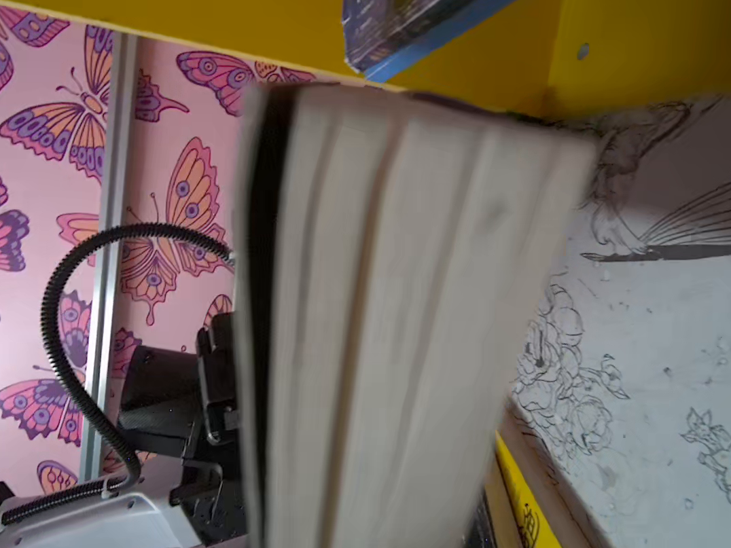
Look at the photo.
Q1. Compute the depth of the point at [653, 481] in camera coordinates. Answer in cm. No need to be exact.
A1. 24cm

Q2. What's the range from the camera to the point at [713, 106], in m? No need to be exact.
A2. 0.23m

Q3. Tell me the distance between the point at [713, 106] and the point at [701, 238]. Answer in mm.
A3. 60mm

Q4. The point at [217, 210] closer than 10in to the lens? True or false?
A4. False

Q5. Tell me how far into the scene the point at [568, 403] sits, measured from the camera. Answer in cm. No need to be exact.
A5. 30cm

